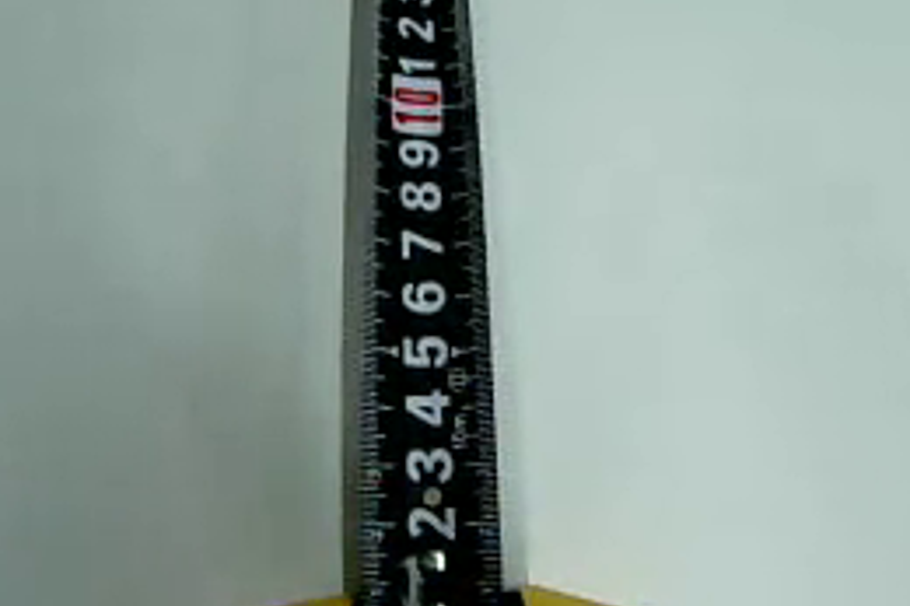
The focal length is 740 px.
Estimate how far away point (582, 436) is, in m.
0.138
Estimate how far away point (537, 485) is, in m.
0.134
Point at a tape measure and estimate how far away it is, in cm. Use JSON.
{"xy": [432, 544], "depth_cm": 11.2}
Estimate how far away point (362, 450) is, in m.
0.119
